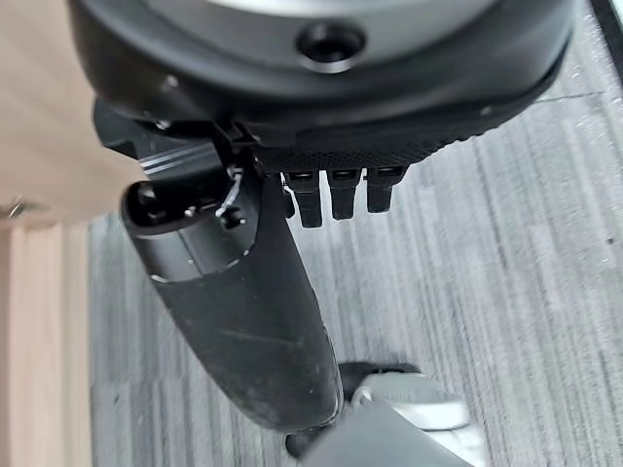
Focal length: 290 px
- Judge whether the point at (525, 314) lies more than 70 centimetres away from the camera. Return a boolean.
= false
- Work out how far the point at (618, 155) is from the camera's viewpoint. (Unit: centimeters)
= 56.8
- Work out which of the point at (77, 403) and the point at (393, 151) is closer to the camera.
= point at (393, 151)
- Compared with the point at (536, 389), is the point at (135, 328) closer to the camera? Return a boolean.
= false
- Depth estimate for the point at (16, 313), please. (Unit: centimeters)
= 54.4
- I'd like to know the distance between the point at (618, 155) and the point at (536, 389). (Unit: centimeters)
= 47.9
